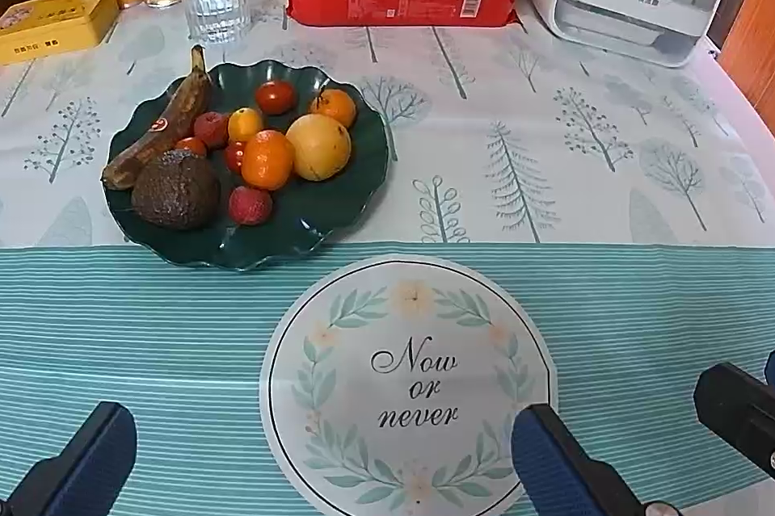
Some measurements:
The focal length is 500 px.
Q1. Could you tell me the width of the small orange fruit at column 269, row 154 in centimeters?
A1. 3.7 cm

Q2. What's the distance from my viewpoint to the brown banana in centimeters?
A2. 41.3 cm

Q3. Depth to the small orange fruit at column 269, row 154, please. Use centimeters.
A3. 35.7 cm

